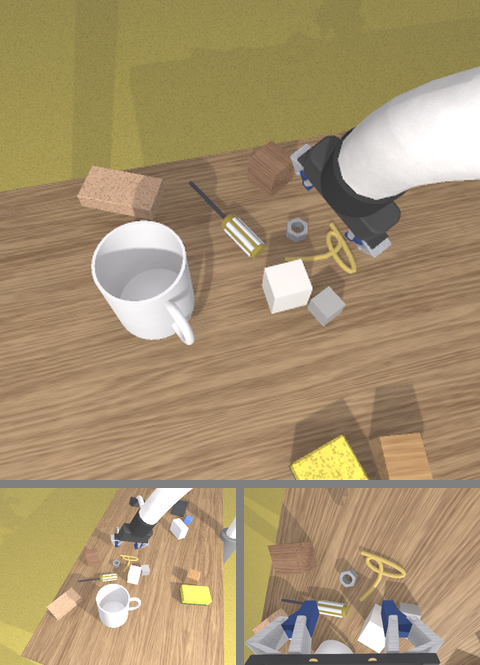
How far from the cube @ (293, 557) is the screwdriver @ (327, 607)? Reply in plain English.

99 millimeters or so.

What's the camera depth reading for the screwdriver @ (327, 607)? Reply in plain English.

228 millimeters, roughly.

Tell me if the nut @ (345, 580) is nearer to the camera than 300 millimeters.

yes

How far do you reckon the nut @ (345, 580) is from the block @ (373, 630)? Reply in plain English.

That's roughly 89 millimeters.

